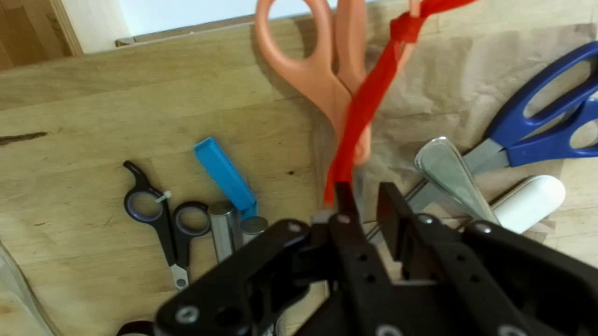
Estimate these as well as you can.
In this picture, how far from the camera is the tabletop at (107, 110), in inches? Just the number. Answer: 8.5
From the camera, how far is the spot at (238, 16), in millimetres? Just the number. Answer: 365
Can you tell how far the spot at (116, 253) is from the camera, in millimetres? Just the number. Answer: 265
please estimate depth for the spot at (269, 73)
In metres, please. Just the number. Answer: 0.206
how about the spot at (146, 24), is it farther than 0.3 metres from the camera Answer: Yes
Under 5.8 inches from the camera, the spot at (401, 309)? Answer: Yes
